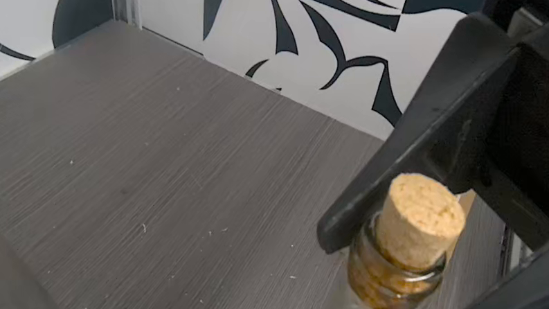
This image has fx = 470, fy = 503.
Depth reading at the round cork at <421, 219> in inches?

The depth is 5 inches.

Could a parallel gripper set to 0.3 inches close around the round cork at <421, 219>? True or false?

false

